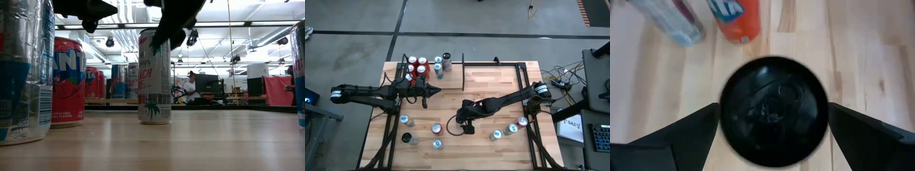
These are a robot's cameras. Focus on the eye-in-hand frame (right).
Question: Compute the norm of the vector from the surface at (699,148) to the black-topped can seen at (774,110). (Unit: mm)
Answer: Close to 56 millimeters.

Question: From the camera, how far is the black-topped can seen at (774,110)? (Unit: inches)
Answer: Somewhere near 4.5 inches.

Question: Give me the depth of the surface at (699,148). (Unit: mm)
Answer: I'd estimate 78 millimeters.

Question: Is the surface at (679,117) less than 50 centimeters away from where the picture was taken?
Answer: Yes.

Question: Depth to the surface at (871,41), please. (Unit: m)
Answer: About 0.249 meters.

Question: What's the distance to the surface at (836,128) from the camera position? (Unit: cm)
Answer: Looks like 9.5 centimeters.

